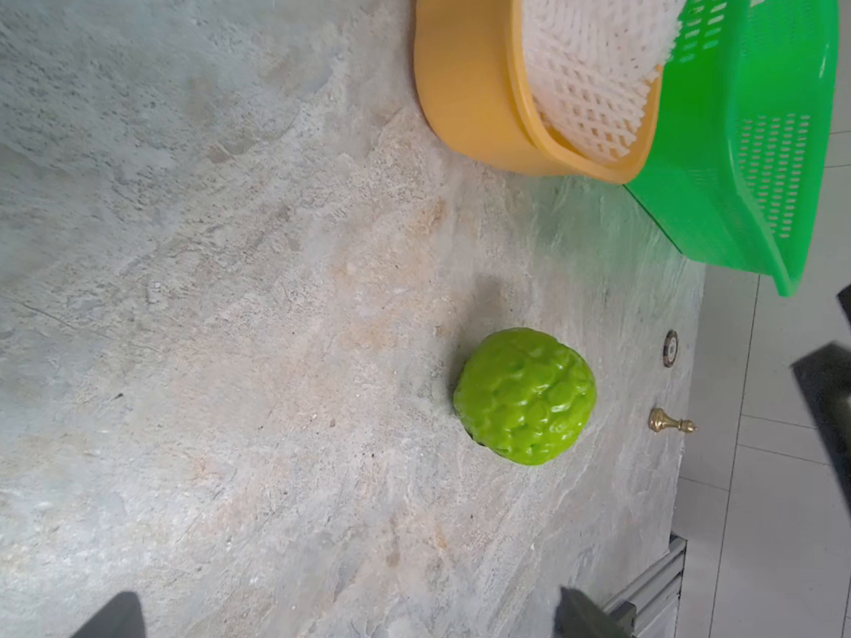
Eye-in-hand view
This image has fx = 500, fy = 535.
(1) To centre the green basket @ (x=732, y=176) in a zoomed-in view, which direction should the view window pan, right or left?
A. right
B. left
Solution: A
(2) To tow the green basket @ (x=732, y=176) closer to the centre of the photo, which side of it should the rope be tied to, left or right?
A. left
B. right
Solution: A
